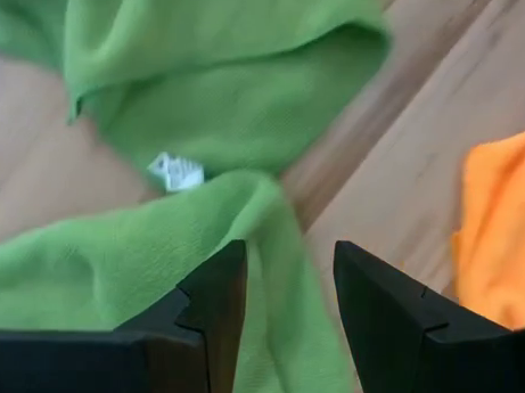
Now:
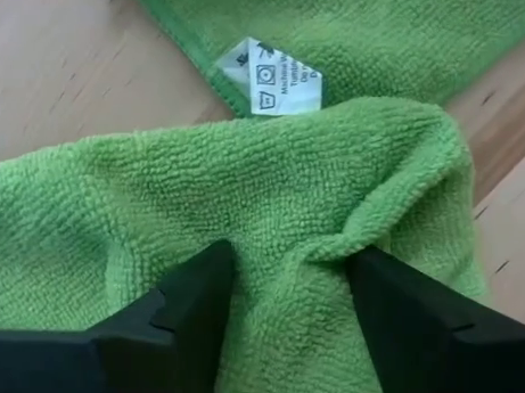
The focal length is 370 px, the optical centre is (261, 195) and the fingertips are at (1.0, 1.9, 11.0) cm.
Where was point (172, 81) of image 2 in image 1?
[125, 177]
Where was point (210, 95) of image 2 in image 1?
[145, 182]
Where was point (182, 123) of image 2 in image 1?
[132, 198]
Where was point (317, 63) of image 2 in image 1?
[202, 159]
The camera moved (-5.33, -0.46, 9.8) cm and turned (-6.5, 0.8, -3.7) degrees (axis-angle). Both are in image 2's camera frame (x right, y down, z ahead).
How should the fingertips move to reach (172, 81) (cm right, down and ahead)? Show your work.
Match in image 1: (125, 177)
Lens distortion: small
With the camera's turn undone = (125, 177) rotated by (6.5, -0.8, 3.7) degrees = (120, 125)
Shift in x = 120 - 172 = -52 px
Pixels from centre = 120 - 261 = -141 px
Depth = (focal length * move right - pixels from centre * move ahead) / shift = (370 * (-5.33) - (-141) * 9.8) / (-52) = (-1972.1 - (-1381.8)) / (-52) = -590.3 / (-52) = 11.4 cm
Right of the camera = (x - centre x) * depth / focal length = (172 - 261) * 11.4 / 370 = -2.7 cm
Down from the camera = (y - centre y) * depth / focal length = (81 - 195) * 11.4 / 370 = -3.5 cm
From the fingertips = (right, down, depth) - fingertips = (-2.7, -3.5, 11.4) - (1.0, 1.9, 11.0) = (-3.7, -5.4, 0.4) cm
Is that point where the fingertips would close? no
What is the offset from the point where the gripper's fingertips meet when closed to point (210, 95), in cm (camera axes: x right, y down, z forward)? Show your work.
Match in image 1: (145, 182)
Lens distortion: small
With the camera's turn undone = (145, 182) rotated by (6.5, -0.8, 3.7) degrees = (140, 132)
Shift in x = 140 - 210 = -70 px
Pixels from centre = 140 - 261 = -121 px
Depth = (focal length * move right - pixels from centre * move ahead) / shift = (370 * (-5.33) - (-121) * 9.8) / (-70) = (-1972.1 - (-1185.8)) / (-70) = -786.3 / (-70) = 11.2 cm
Right of the camera = (x - centre x) * depth / focal length = (210 - 261) * 11.2 / 370 = -1.5 cm
Down from the camera = (y - centre y) * depth / focal length = (95 - 195) * 11.2 / 370 = -3.0 cm
From the fingertips = (right, down, depth) - fingertips = (-1.5, -3.0, 11.2) - (1.0, 1.9, 11.0) = (-2.5, -4.9, 0.2) cm
Is that point where the fingertips would close? no
